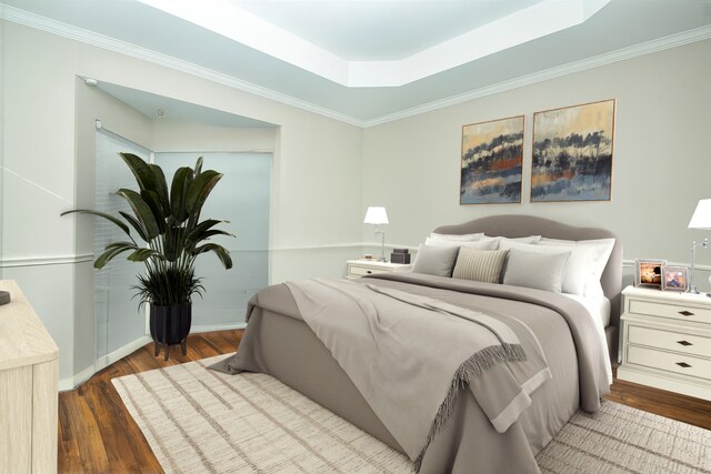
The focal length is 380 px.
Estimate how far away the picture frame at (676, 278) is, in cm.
277.3
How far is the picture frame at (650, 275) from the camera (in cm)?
291.0
